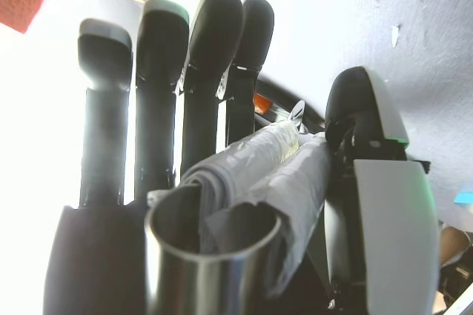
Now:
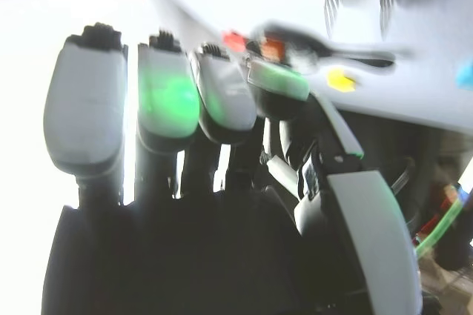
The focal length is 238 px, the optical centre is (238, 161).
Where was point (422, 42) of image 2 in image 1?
[446, 163]
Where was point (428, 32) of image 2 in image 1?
[460, 159]
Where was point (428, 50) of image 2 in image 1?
[450, 170]
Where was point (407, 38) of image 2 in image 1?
[430, 153]
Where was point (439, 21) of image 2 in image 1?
out of view
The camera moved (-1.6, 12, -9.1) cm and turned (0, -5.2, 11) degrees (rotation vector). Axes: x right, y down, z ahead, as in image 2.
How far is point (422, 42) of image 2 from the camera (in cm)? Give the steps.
In image 1: (446, 163)
Lens distortion: too large to triangulate
Estimated depth ≈ 30.6 cm
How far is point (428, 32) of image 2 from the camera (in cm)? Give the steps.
In image 1: (460, 159)
Lens distortion: too large to triangulate
Estimated depth ≈ 28.4 cm
